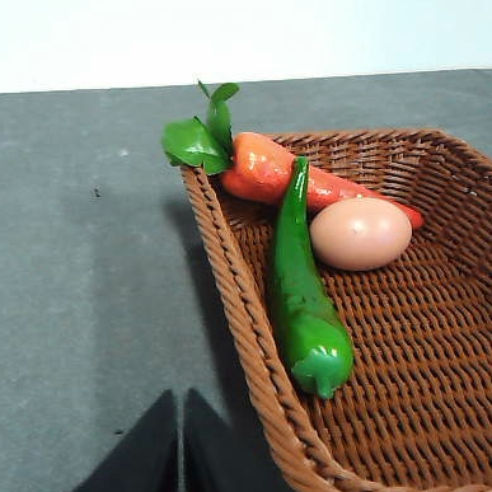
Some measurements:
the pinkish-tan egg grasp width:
5.8 cm
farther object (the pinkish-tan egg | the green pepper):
the pinkish-tan egg
